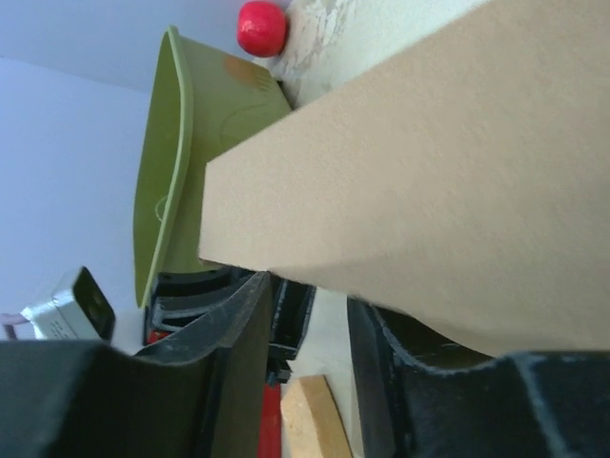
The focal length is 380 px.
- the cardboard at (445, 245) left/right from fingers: Right by 3.4cm
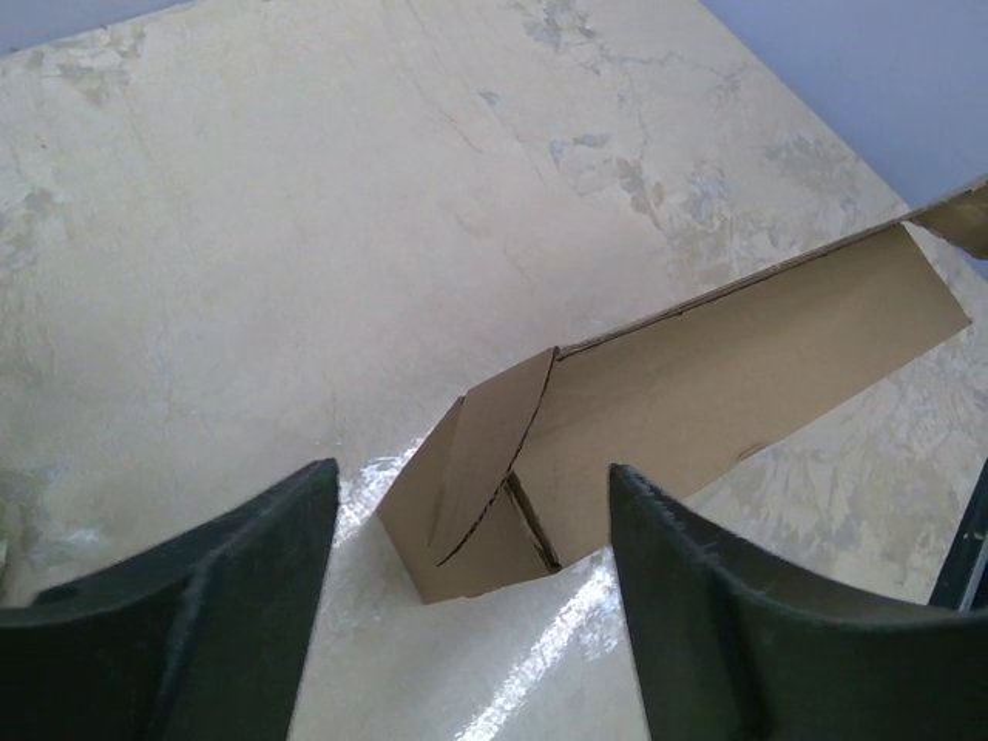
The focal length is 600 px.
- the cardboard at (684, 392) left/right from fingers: Right by 7.3cm
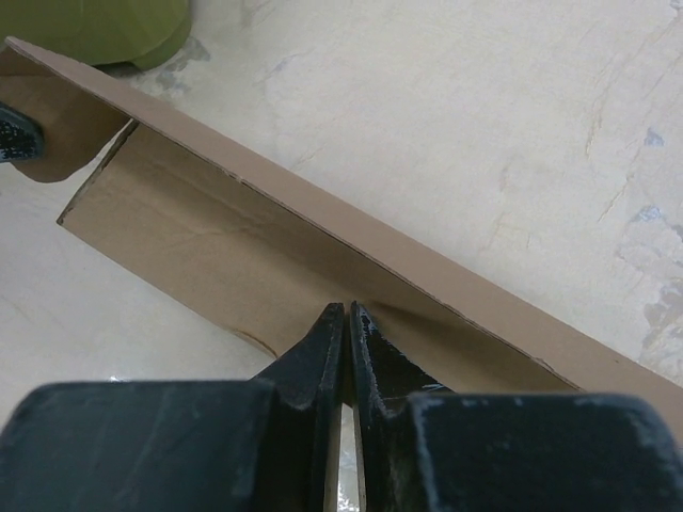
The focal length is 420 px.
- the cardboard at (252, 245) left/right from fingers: Left by 3.5cm
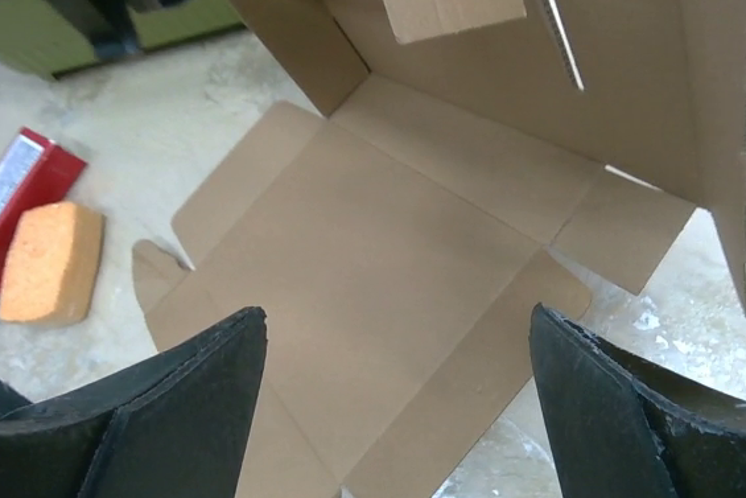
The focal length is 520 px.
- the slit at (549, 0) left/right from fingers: Right by 6.4cm
